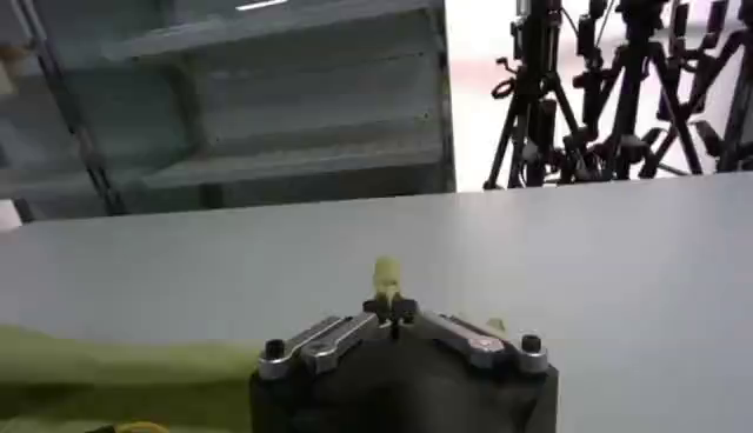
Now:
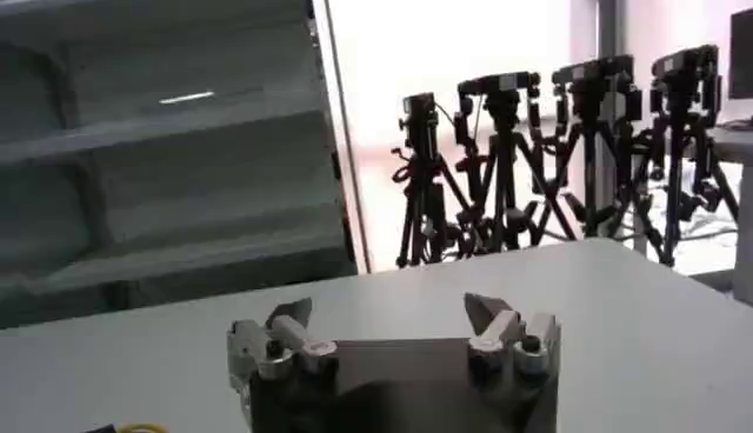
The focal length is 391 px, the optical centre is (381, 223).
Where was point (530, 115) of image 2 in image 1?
[674, 21]
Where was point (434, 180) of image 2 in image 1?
[547, 96]
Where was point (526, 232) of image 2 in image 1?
[640, 163]
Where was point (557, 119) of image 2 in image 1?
[707, 26]
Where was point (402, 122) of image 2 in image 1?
[515, 26]
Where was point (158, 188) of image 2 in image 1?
[248, 94]
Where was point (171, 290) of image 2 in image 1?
[259, 195]
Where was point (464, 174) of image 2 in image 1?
[580, 91]
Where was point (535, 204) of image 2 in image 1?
[658, 131]
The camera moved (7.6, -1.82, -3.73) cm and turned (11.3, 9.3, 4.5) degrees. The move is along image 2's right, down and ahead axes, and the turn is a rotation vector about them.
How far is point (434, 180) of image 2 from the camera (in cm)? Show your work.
In image 1: (547, 96)
Lens distortion: small
Without the rotation = (547, 96) rotated by (-11.3, -9.3, -4.5) degrees = (464, 172)
Disparity in x = 464 − 434 = 30 px
Pixels from centre = 464 − 381 = 83 px
Depth = (focal length × move right − pixels from centre × move ahead) ÷ disparity = (391 × 7.6 − 83 × (-3.73)) ÷ 30 = (2971.6 − (-309.59)) ÷ 30 = 3281.19 ÷ 30 = 109.4 cm
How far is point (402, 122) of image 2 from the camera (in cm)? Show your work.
In image 1: (515, 26)
Lens distortion: small
Without the rotation = (515, 26) rotated by (-11.3, -9.3, -4.5) degrees = (429, 114)
Disparity in x = 429 − 402 = 27 px
Pixels from centre = 429 − 381 = 48 px
Depth = (focal length × move right − pixels from centre × move ahead) ÷ disparity = (391 × 7.6 − 48 × (-3.73)) ÷ 27 = (2971.6 − (-179.04)) ÷ 27 = 3150.64 ÷ 27 = 116.7 cm
